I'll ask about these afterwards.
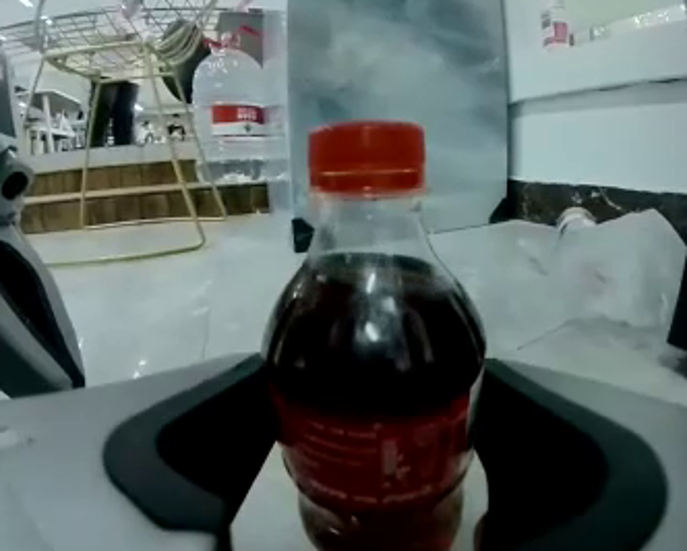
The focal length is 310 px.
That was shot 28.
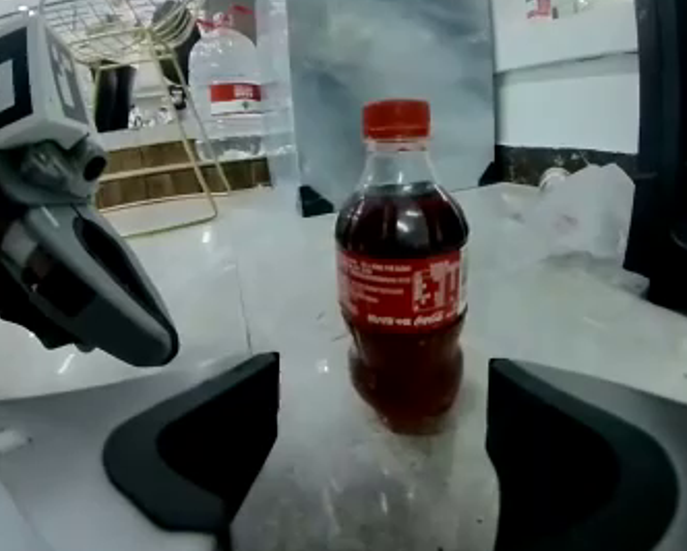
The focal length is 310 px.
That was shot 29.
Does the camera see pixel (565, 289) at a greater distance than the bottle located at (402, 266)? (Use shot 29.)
yes
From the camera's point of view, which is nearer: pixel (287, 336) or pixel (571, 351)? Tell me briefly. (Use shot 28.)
Looks like pixel (287, 336).
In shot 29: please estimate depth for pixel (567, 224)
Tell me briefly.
Roughly 27 centimetres.
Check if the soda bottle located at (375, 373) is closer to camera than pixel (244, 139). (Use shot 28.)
yes
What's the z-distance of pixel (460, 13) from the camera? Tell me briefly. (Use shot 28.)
About 49 centimetres.
